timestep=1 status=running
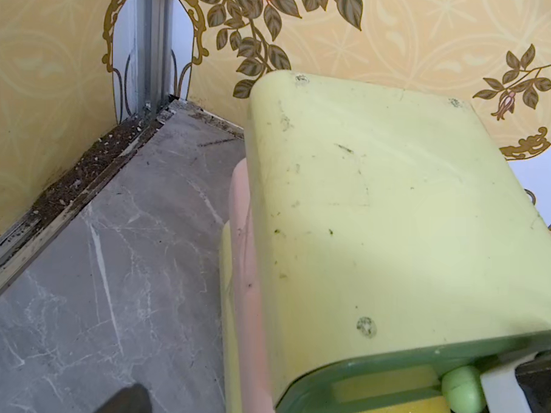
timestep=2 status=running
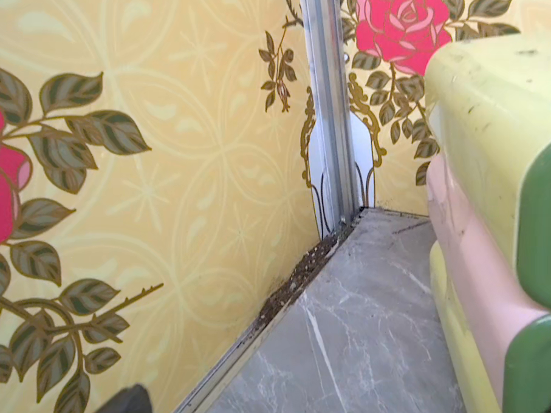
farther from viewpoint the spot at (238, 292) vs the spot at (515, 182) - the spot at (238, 292)
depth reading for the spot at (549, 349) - 159 mm
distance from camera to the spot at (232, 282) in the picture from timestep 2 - 462 mm
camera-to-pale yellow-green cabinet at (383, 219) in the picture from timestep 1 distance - 220 mm
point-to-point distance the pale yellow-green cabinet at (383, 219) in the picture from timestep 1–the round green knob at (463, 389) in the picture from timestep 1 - 94 mm
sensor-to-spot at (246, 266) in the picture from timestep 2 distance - 477 mm
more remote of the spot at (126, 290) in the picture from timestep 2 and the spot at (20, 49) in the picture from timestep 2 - the spot at (126, 290) in the picture from timestep 2
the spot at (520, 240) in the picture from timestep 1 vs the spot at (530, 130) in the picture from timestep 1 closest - the spot at (520, 240) in the picture from timestep 1
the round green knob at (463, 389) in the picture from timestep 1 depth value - 209 mm
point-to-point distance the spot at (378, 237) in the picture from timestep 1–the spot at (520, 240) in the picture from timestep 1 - 101 mm
